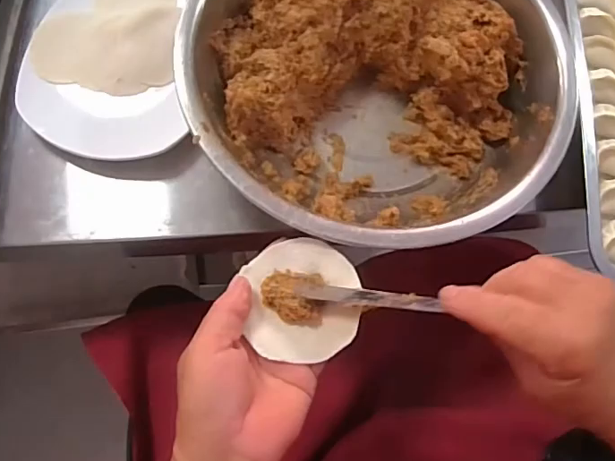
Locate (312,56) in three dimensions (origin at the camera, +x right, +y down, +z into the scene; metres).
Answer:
(0.002, -0.123, 0.377)

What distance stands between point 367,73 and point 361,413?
28.4 cm

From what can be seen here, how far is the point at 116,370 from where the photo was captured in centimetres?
45.6

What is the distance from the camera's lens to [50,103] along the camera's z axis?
1.310 ft

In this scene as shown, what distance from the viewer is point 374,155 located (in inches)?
16.31

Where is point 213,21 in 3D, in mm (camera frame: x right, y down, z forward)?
(-69, -146, 367)

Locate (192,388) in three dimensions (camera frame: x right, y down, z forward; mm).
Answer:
(-60, 81, 269)

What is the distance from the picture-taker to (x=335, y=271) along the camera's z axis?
31.5cm

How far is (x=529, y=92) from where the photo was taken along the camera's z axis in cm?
38.8

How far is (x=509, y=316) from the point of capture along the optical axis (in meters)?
0.246

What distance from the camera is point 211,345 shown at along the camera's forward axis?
27.9 cm

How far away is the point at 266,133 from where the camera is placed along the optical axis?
39.3cm

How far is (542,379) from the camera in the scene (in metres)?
0.249
